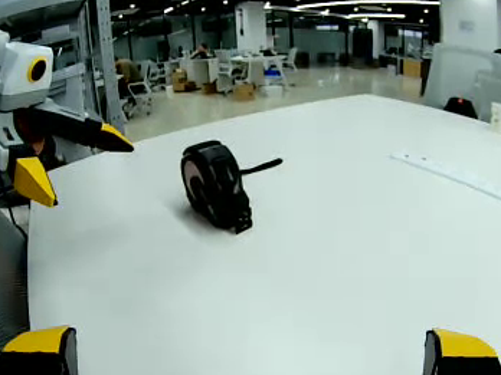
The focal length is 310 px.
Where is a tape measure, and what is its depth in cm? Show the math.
Pixel: (210, 170)
Edges: (213, 225), (232, 156)
Span in pixels = sqrt((232 - 213)**2 + (225 - 156)**2) = 72 px
Physical span ~ 8.1 cm
Distance from the camera = focal length * physical span / span in pixels = 310 * 8.1 / 72 = 34.9 cm
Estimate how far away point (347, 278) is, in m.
0.252
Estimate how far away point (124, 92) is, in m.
4.264
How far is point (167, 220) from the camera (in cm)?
35.7
